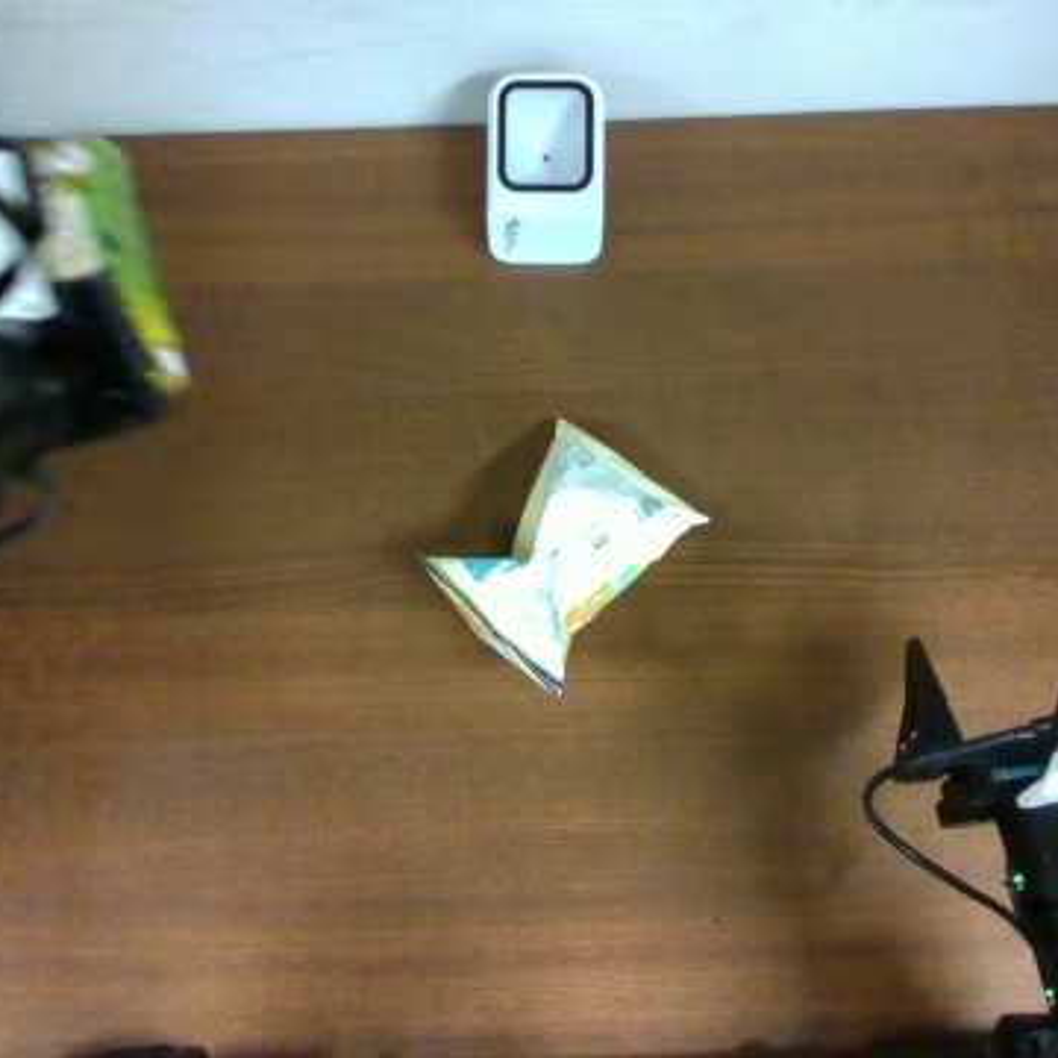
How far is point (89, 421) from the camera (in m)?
0.585
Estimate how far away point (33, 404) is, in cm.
53.3
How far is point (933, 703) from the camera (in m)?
0.723
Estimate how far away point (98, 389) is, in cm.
57.9
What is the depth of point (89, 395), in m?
0.581
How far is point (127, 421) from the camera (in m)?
0.583
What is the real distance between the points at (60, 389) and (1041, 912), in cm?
53.5
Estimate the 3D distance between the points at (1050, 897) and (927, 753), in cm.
9.3
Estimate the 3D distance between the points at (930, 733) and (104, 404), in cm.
44.4
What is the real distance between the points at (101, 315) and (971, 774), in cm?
48.2
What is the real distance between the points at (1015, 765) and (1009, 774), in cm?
0.6
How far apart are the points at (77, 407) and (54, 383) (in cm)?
2.3
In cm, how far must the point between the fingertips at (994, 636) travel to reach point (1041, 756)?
9.1
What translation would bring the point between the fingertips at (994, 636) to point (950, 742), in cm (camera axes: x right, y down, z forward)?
-4.6, 5.0, -6.8
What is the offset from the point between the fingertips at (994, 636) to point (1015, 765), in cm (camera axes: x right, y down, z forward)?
-1.4, 6.1, -7.3
